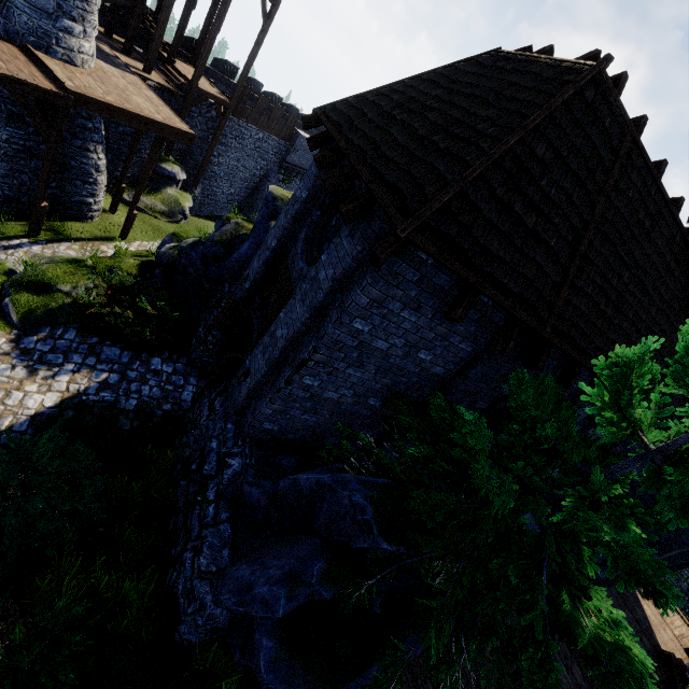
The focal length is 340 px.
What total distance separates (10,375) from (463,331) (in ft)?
32.1

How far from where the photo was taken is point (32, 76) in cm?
1032

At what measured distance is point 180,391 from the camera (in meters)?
9.59

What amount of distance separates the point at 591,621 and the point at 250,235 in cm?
1189

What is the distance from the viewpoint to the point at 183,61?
2150cm

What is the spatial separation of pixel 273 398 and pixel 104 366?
5.47 m

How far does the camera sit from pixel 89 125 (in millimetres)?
13828

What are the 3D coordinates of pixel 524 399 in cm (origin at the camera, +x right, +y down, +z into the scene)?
(238, 73, 455)

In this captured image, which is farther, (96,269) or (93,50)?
(93,50)

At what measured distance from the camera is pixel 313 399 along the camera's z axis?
264 inches

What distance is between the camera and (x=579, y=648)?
4.11m

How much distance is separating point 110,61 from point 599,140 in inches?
763

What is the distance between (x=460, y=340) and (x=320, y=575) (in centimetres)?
436

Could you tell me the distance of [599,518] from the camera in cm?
373

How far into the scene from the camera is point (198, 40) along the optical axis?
70.2 ft

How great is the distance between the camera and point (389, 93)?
305 inches

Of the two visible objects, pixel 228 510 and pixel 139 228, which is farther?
pixel 139 228

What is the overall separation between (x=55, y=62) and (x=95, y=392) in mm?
11690

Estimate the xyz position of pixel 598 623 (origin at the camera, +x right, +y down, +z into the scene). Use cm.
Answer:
(321, 354, 436)

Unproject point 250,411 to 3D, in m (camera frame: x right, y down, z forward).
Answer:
(-1.93, 1.38, 7.07)

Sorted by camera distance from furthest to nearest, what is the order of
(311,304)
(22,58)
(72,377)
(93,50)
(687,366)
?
(93,50) > (22,58) > (72,377) > (311,304) > (687,366)

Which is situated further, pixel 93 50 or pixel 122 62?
pixel 122 62

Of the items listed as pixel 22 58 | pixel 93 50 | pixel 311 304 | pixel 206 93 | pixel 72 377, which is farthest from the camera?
pixel 206 93
